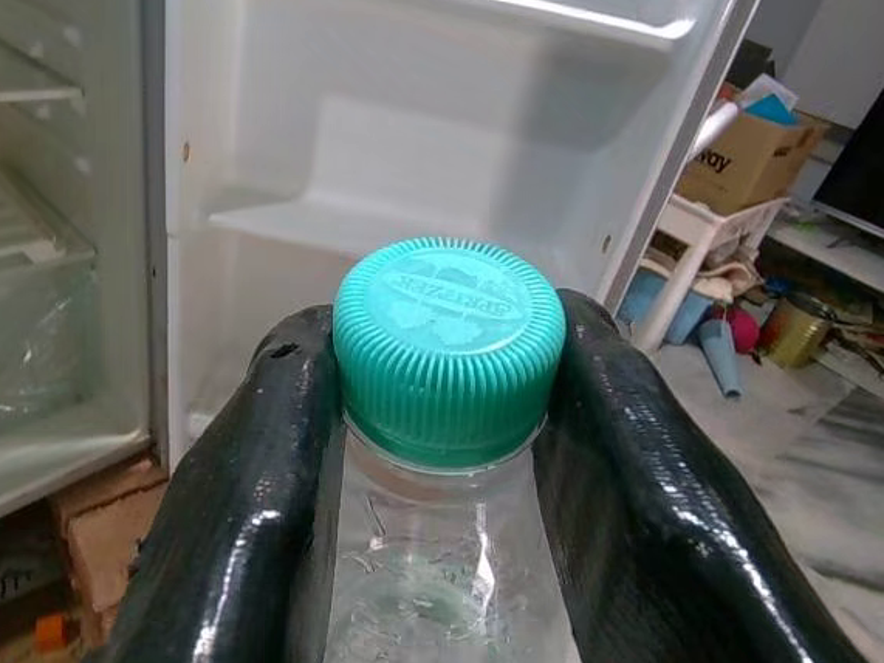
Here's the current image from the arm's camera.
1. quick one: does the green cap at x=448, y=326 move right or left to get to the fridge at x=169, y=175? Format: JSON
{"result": "left"}
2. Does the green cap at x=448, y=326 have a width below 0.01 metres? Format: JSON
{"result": false}
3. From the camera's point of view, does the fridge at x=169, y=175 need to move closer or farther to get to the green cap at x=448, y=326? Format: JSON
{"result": "closer"}
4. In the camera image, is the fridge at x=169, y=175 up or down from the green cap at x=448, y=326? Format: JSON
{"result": "up"}
